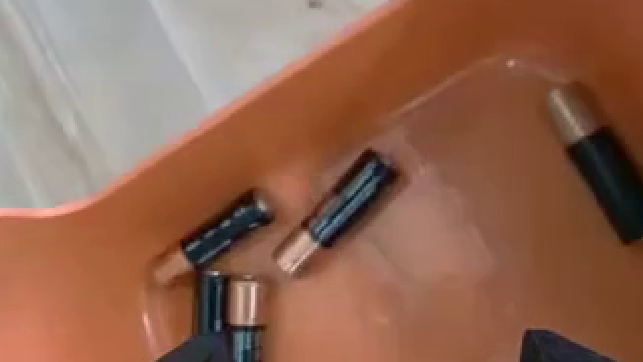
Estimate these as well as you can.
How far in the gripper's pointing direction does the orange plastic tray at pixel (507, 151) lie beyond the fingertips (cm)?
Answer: Roughly 9.9 cm.
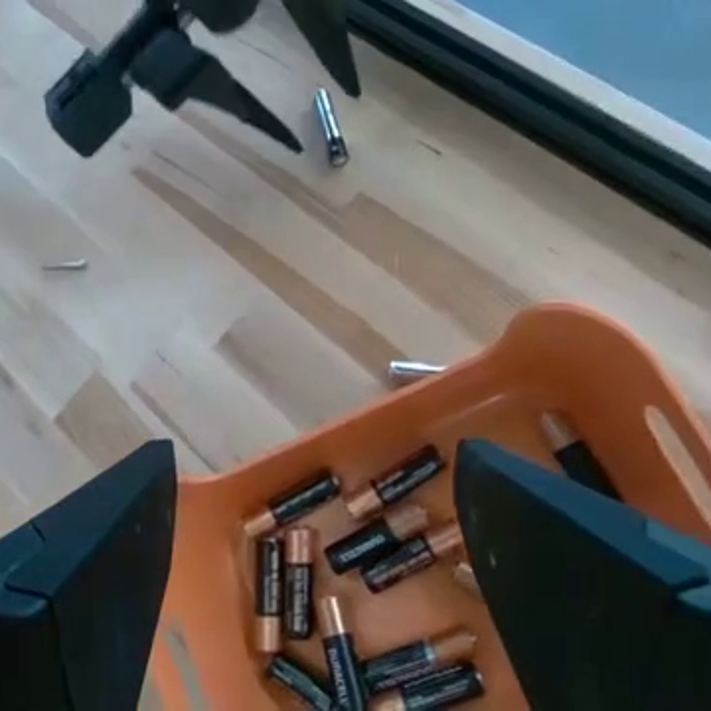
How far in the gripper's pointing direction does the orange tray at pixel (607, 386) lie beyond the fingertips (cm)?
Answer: Roughly 12.9 cm.
